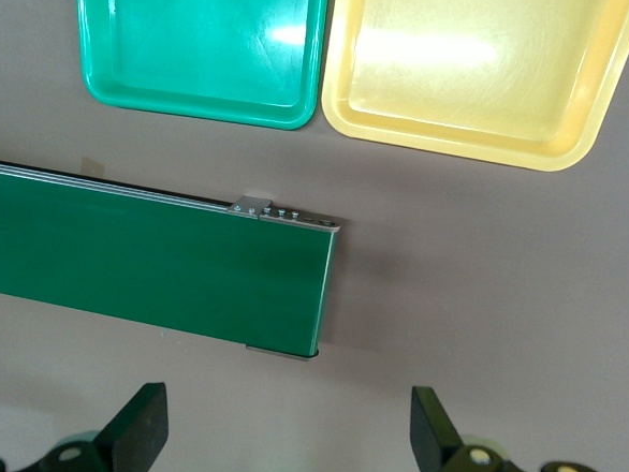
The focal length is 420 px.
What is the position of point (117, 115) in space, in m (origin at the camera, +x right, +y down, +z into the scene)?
(-0.225, -0.138, 0.479)

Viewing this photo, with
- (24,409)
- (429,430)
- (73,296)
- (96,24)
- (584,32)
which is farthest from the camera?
(24,409)

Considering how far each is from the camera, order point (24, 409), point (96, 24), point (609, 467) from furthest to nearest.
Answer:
point (24, 409)
point (609, 467)
point (96, 24)

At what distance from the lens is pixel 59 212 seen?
1.479 feet

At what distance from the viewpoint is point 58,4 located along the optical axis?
1.479ft

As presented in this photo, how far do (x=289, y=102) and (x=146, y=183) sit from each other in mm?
200

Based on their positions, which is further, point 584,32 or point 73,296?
point 73,296

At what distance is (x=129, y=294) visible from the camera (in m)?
0.470

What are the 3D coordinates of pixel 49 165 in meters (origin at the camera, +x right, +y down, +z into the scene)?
(-0.325, -0.086, 0.512)

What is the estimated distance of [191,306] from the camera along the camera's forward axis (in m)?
0.463

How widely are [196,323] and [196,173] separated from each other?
173 mm

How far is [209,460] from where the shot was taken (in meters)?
0.632

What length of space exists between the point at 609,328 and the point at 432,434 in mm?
473

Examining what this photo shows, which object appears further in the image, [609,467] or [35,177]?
[609,467]

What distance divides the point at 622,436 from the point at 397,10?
0.578m

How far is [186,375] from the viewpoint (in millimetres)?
584

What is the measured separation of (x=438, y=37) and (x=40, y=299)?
528 mm

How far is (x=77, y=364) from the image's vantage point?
60.6 centimetres

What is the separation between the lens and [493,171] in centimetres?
43.7

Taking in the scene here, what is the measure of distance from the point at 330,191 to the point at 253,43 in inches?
6.83

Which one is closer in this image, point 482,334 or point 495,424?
point 482,334

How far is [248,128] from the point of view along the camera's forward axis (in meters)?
0.461

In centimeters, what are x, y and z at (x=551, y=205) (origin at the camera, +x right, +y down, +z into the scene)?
(25.3, -3.3, 43.9)
